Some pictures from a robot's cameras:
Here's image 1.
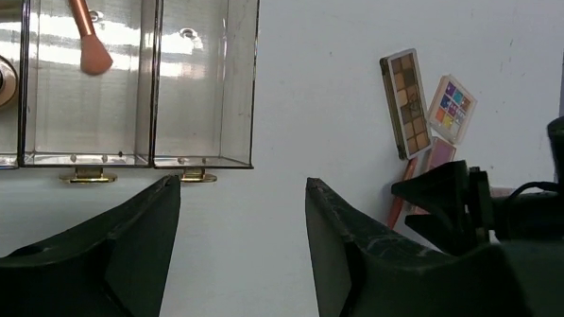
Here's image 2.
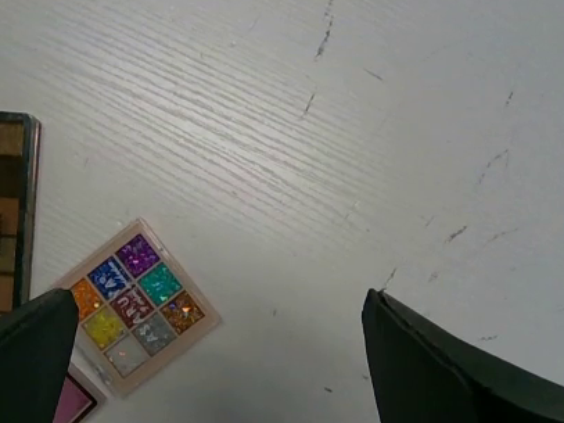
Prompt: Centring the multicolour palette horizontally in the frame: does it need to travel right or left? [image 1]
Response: Left.

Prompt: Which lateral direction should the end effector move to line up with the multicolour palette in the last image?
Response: Left.

